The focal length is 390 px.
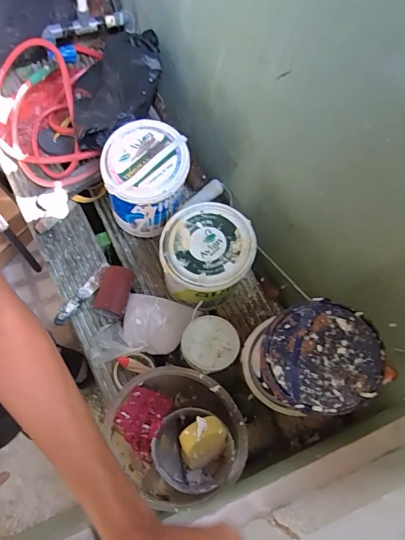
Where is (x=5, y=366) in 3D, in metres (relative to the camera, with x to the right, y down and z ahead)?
(-0.177, 0.088, 0.311)

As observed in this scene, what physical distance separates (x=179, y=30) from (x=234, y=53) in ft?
0.62

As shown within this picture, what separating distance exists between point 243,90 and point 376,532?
2.403 ft

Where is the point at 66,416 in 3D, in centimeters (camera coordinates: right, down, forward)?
(-12.1, 13.1, 31.3)

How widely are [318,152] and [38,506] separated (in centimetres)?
129.7

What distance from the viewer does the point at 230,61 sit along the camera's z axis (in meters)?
0.83

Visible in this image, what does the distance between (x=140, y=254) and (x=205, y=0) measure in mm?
503

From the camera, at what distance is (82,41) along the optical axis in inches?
44.31

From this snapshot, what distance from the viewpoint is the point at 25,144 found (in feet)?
3.32

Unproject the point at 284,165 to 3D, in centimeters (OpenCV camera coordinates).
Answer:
(13.0, -17.7, 80.1)

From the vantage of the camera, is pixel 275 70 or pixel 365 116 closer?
pixel 365 116

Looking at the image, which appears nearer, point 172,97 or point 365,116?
point 365,116

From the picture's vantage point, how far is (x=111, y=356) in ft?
2.74

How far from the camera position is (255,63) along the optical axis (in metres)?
0.77

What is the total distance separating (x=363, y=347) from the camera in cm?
57.0

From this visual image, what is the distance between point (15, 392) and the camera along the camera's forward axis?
312 mm

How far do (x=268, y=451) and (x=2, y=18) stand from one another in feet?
3.99

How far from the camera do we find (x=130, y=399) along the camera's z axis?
744mm

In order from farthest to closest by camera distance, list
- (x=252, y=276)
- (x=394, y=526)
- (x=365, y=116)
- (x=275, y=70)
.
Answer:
1. (x=252, y=276)
2. (x=275, y=70)
3. (x=365, y=116)
4. (x=394, y=526)

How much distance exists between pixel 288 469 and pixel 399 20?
59.4 cm

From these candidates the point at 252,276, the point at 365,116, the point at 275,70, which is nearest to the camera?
the point at 365,116

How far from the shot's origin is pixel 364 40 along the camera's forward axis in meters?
0.58
